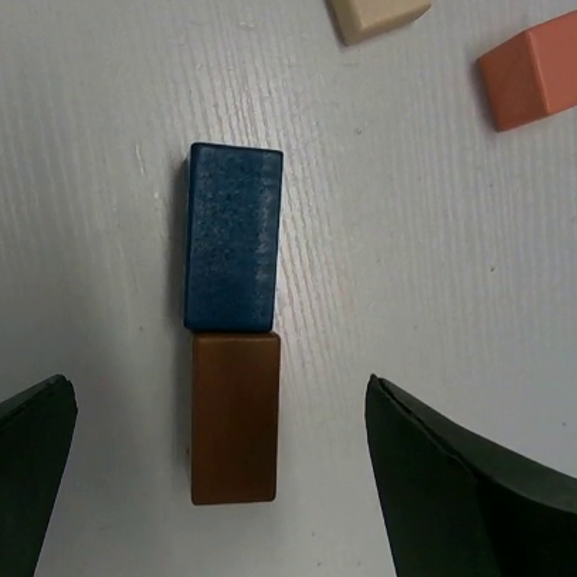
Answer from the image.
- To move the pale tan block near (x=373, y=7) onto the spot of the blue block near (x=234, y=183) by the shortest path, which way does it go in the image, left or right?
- Left.
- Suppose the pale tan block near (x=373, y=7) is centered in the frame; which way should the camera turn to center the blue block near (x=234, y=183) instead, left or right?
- Left.
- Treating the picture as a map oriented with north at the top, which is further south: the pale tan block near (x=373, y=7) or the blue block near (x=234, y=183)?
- The blue block.
